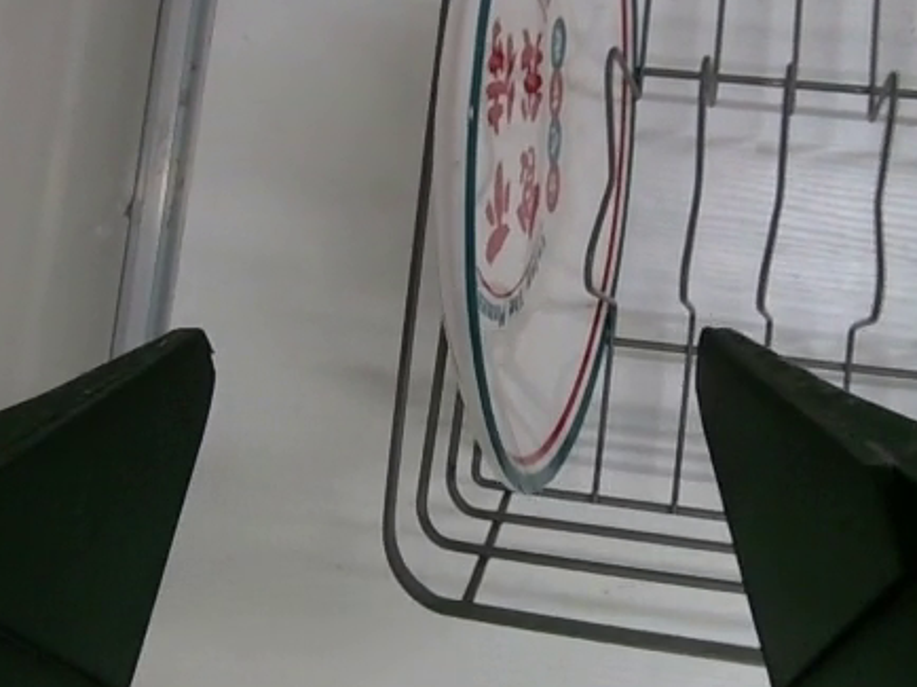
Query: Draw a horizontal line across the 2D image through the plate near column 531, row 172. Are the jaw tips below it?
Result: yes
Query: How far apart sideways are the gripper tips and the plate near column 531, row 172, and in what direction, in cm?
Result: right: 2.2 cm
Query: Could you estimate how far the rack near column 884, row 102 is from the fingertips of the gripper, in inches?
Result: 10.8 in
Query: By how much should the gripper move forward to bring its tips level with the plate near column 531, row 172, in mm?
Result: 97 mm
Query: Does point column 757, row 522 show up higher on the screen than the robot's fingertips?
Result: no
